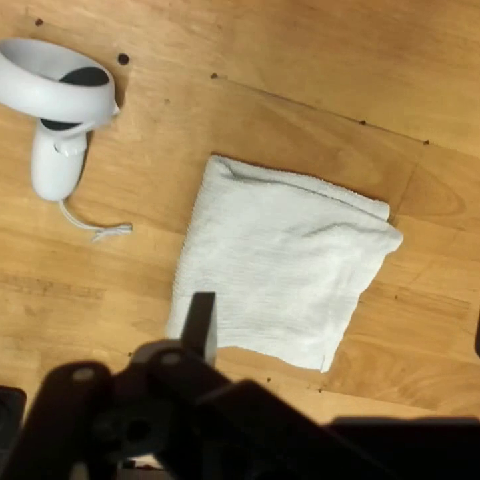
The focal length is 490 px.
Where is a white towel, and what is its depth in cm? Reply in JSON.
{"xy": [289, 244], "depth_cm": 49.3}
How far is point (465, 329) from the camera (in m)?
0.57
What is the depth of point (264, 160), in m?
0.46
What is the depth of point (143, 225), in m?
0.48
